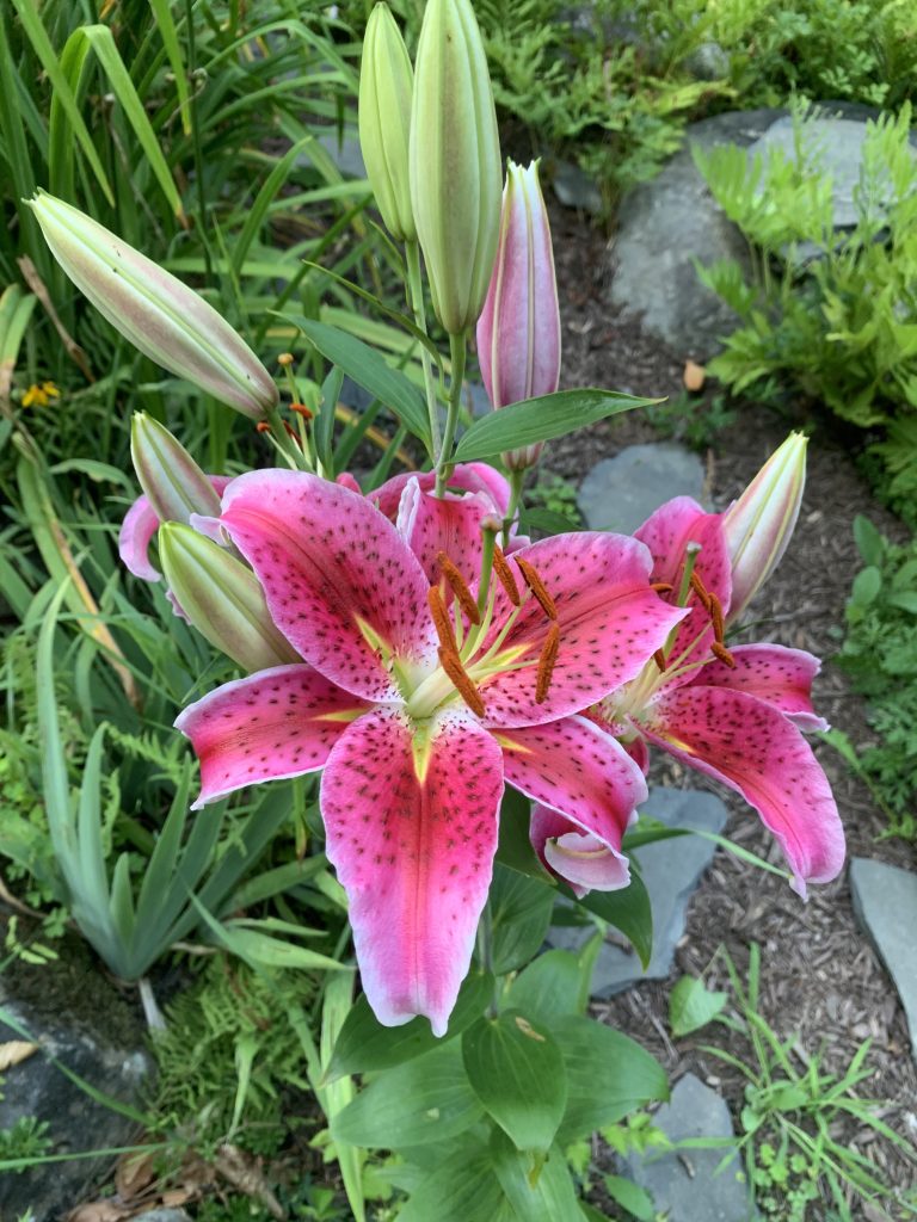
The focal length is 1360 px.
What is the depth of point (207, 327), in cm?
46.2
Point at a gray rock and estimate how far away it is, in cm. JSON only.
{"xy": [681, 240], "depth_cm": 154.0}
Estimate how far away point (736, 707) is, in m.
0.483
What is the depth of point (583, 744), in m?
0.450
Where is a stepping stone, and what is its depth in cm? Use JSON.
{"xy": [663, 888], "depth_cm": 106.9}
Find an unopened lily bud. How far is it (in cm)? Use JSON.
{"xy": [521, 306], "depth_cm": 47.3}
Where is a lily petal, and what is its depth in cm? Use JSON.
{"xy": [412, 853], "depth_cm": 42.2}
